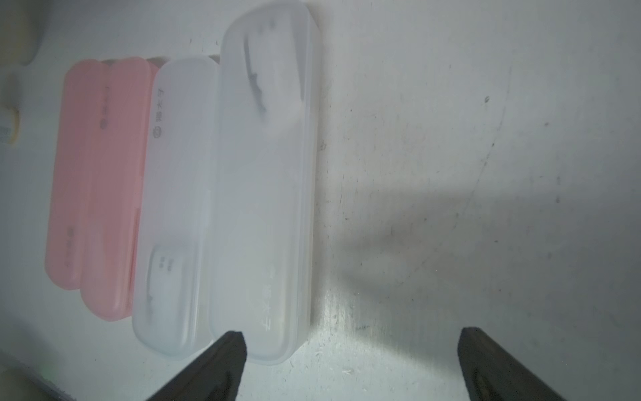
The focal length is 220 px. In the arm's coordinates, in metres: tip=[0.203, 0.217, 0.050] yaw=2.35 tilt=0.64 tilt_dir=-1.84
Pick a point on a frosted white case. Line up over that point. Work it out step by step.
Frosted white case: pixel (172, 268)
Spot straight below the gripper: (362, 305)
Offset right in the picture: about -0.146 m
Offset up in the picture: about 0.012 m
Picture right, in the arm's axes = (cos(yaw), sin(yaw)) = (cos(2.35), sin(2.35)) = (-0.703, 0.711)
Picture up, in the arm's axes = (-sin(yaw), cos(yaw)) = (-0.711, -0.703)
Move = offset right * picture right + offset up * picture up = -0.146 * (-0.703, 0.711) + 0.012 * (-0.711, -0.703) = (0.094, -0.112) m
Goal = tip + move = (0.203, 0.217) + (0.094, -0.112) = (0.297, 0.105) m
Length of the move = sqrt(0.094^2 + (-0.112)^2) = 0.146 m
Lined up before moving (within 0.02 m)? 0.146 >= 0.02, so no
